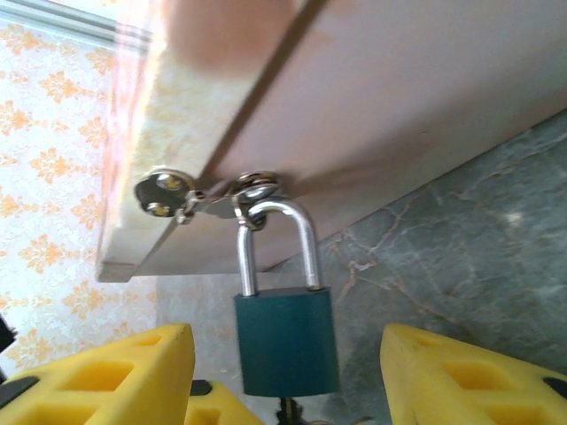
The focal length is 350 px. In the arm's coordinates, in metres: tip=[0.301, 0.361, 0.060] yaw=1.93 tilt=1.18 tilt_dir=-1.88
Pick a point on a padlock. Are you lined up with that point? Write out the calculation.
Padlock: pixel (285, 341)
Where the gripper would land if lowered vertically: (288, 339)
Offset right in the image ≈ 0.010 m
Offset up in the image ≈ 0.002 m
Image right, in the arm's axes = (cos(yaw), sin(yaw)) = (cos(1.93), sin(1.93)) = (-0.352, 0.936)
Image up, in the arm's axes = (-sin(yaw), cos(yaw)) = (-0.936, -0.352)
Move = offset right * image right + offset up * image up = 0.010 * (-0.352, 0.936) + 0.002 * (-0.936, -0.352) = (-0.005, 0.009) m
Target = tip + move = (0.301, 0.361) + (-0.005, 0.009) = (0.296, 0.370) m
Distance to move = sqrt((-0.005)^2 + 0.009^2) = 0.010 m
Lined up (within 0.02 m)? 0.010 < 0.02, so yes
